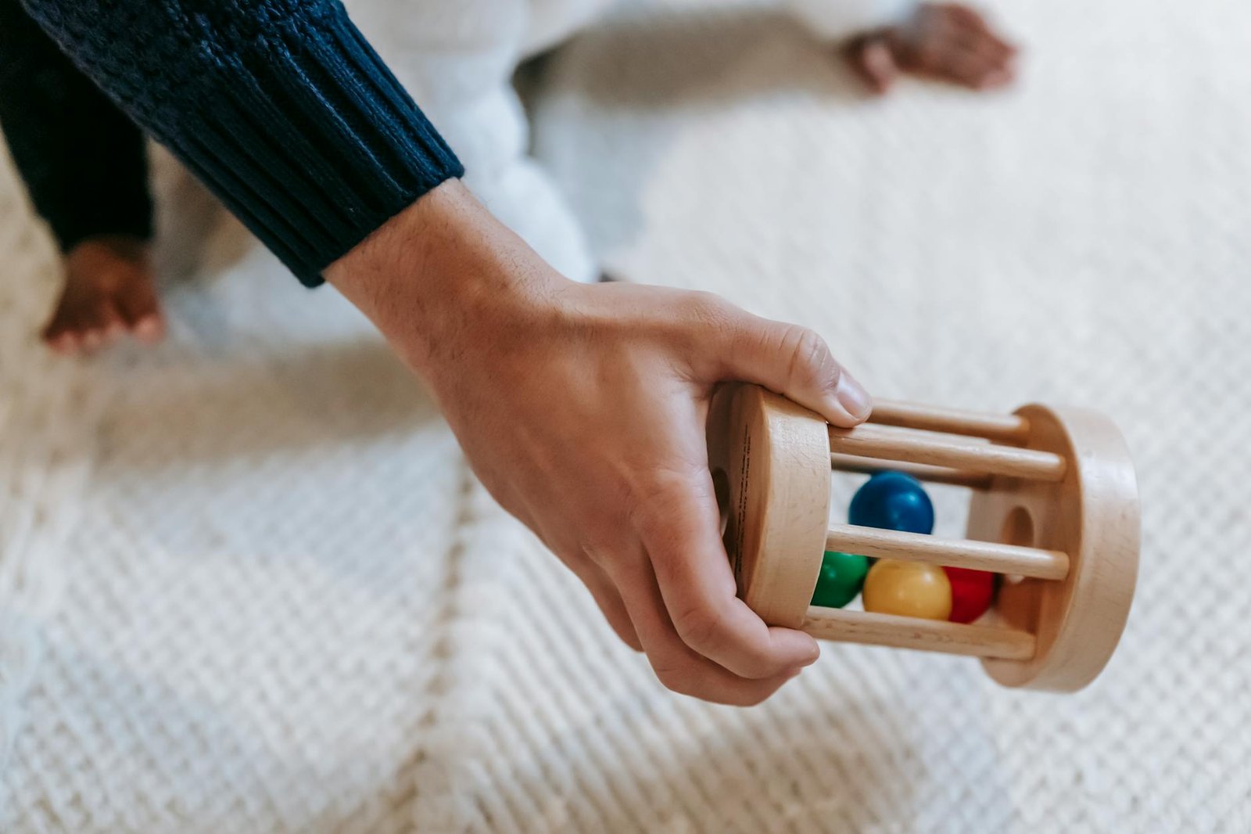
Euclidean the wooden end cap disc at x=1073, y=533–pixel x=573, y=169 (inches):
14.3
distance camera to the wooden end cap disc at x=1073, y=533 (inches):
19.4
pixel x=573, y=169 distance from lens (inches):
30.2
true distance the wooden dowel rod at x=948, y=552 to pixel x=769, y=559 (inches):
2.4
